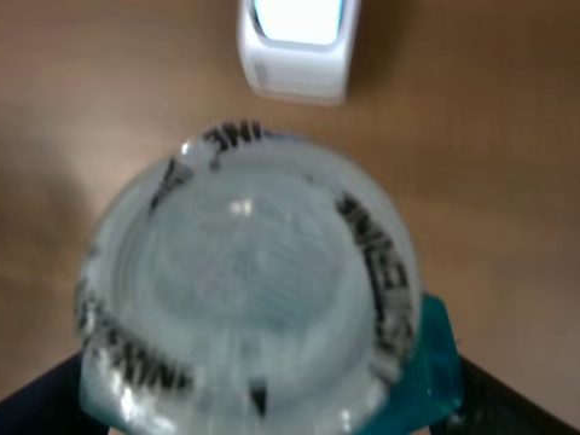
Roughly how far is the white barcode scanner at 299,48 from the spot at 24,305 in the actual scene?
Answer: 15 inches
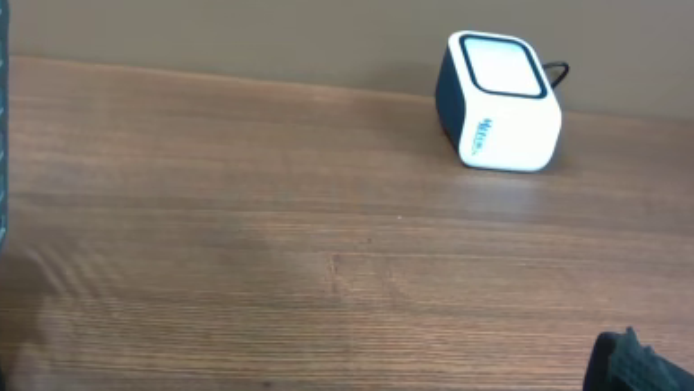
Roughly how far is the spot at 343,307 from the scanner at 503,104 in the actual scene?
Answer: 10 inches
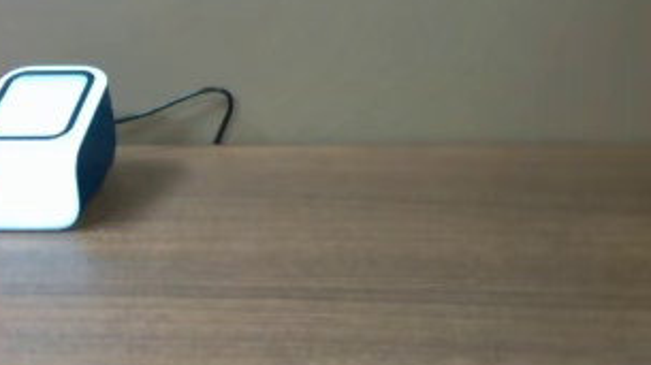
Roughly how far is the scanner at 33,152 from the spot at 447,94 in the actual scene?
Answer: 14 inches
